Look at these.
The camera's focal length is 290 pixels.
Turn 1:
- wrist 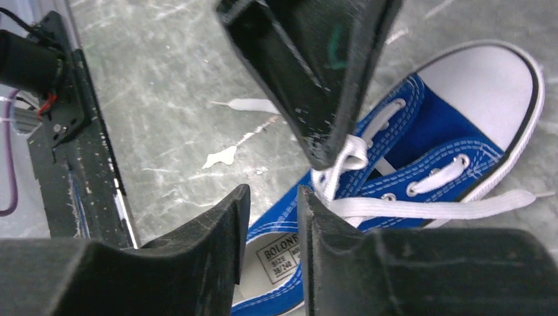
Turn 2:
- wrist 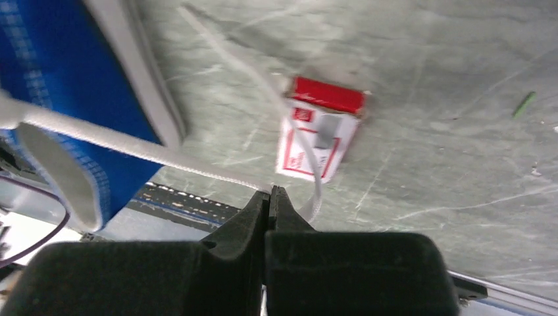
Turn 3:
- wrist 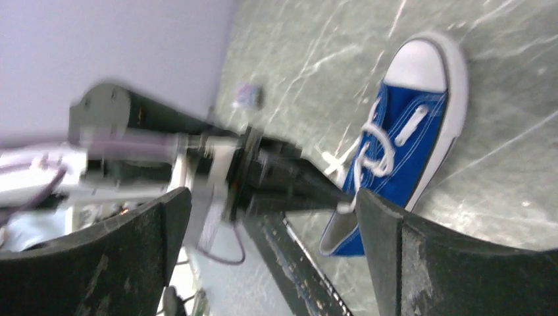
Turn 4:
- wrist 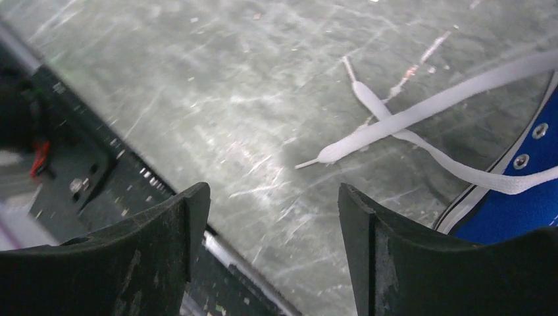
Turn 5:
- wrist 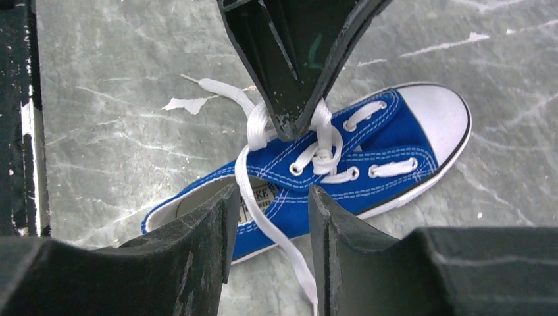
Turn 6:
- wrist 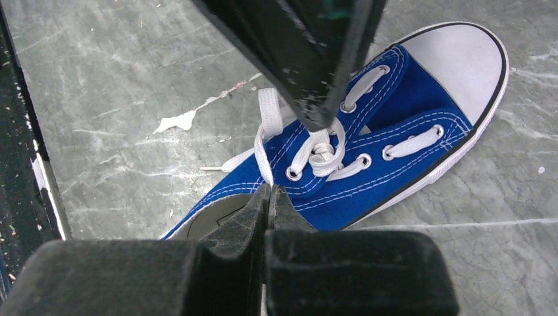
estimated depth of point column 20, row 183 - 25.4cm
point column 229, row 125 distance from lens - 23.2cm
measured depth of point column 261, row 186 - 14.5cm
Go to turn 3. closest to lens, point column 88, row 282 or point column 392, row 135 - Point column 88, row 282
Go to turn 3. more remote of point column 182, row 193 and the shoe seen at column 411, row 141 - The shoe seen at column 411, row 141
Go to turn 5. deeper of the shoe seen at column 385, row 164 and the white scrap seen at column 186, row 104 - The white scrap
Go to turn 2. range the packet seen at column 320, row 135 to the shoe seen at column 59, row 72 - 11.9cm
